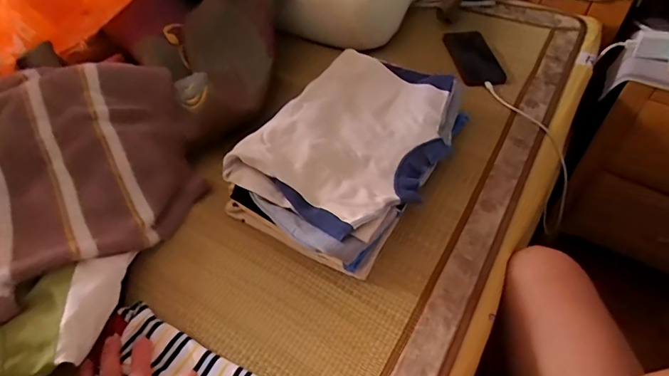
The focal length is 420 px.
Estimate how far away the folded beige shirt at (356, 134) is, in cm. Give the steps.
Edges: (295, 212), (452, 75)
Physical size ≈ 29.2 cm
Apparent size = √((452 − 295)² + (212 − 75)²) = 208 px
Depth = focal length × physical size ÷ apparent size = 420 × 29.2 ÷ 208 = 59.0 cm
